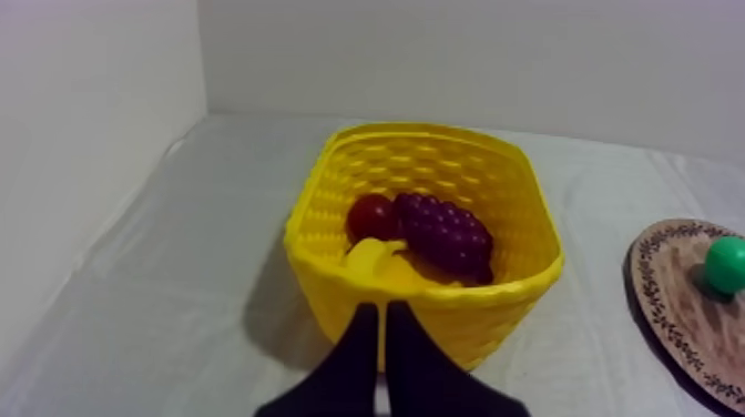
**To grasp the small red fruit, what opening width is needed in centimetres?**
about 4.7 centimetres

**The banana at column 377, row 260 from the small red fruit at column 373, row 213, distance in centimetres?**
about 4.7 centimetres

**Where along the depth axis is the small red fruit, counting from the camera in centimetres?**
about 40.4 centimetres

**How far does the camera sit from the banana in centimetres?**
about 38.2 centimetres

